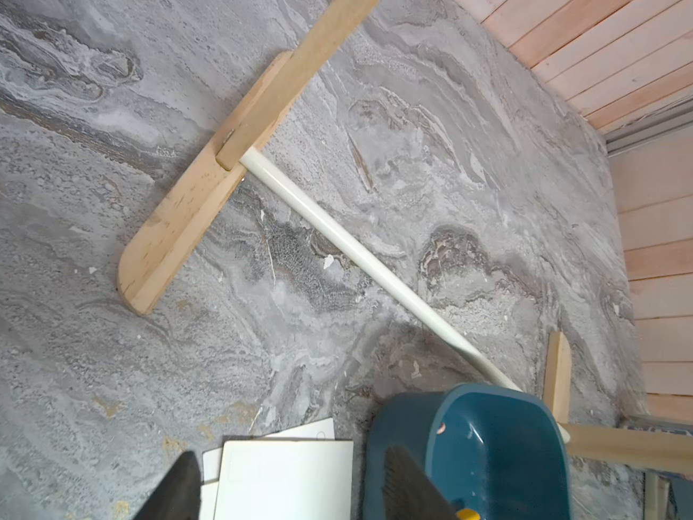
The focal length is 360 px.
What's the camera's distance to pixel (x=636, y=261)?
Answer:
around 0.736 m
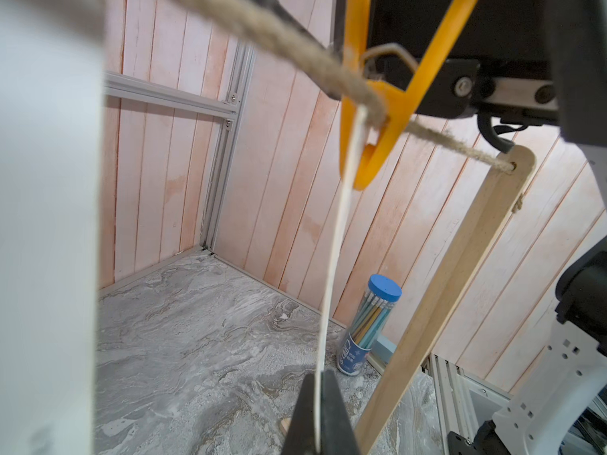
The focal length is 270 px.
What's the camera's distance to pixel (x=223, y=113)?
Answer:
around 0.682 m
